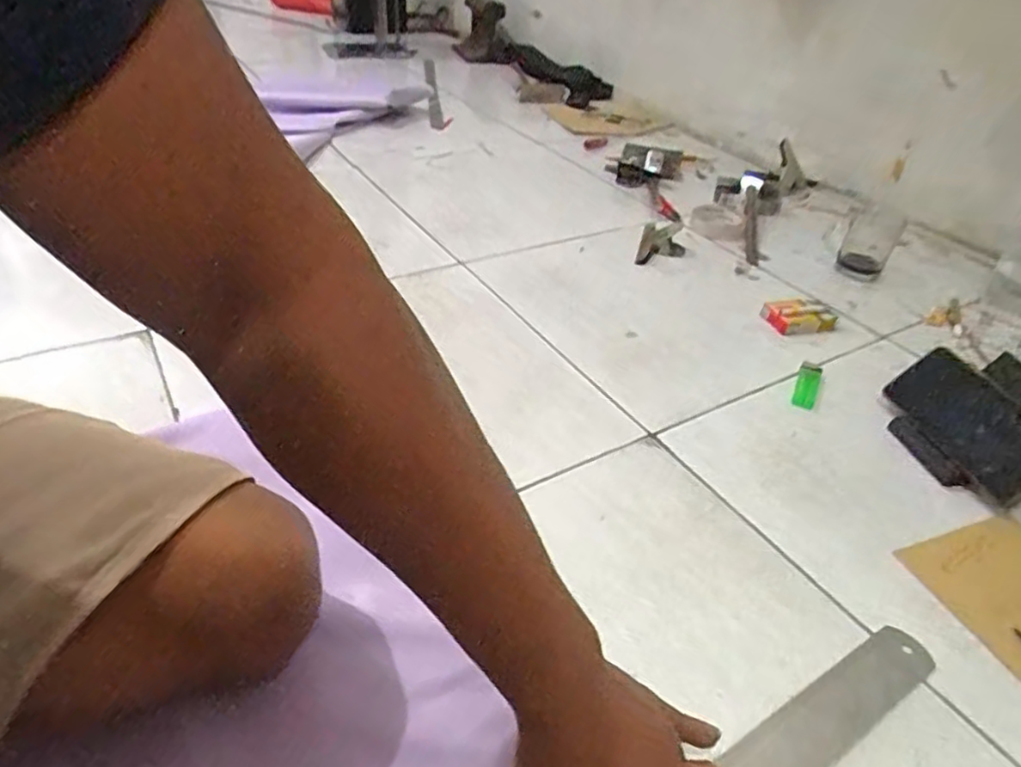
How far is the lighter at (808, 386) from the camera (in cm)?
71.1
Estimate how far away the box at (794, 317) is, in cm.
82.1
